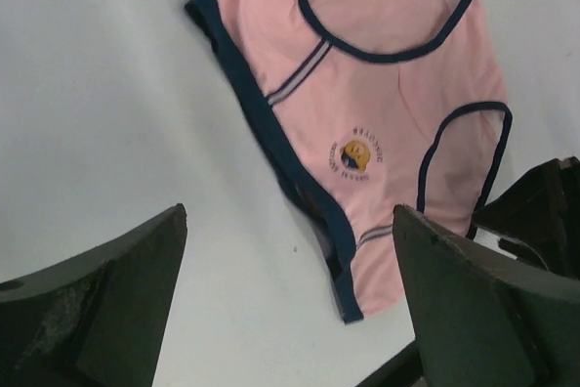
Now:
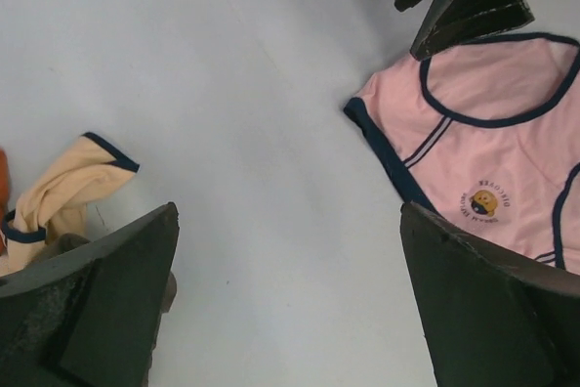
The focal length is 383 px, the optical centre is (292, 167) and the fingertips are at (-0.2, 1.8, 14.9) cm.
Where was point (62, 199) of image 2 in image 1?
out of view
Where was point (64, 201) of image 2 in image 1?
out of view
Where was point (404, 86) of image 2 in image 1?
out of view
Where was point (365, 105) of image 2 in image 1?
[219, 7]
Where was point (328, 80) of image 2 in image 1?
out of view
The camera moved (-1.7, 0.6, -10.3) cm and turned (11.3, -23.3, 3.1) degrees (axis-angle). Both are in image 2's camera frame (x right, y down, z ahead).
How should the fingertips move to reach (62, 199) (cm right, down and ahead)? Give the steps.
In image 1: out of view, so can't triangulate
Depth ~ 29.5 cm
Right of the camera ~ -18.0 cm
Down from the camera ~ 2.5 cm
From the fingertips = (right, down, depth) - fingertips = (-18.0, 2.5, 29.5) - (-0.2, 1.8, 14.9) = (-17.8, 0.7, 14.6) cm
If I closed now, would that point be between the fingertips? no
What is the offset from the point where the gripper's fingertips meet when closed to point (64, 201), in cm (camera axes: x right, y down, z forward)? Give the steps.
In image 1: out of view, so can't triangulate
Depth ~ 29.8 cm
Right of the camera ~ -17.9 cm
Down from the camera ~ 2.7 cm
From the fingertips = (right, down, depth) - fingertips = (-17.9, 2.7, 29.8) - (-0.2, 1.8, 14.9) = (-17.7, 0.9, 14.9) cm
If I closed now, would that point be between the fingertips? no
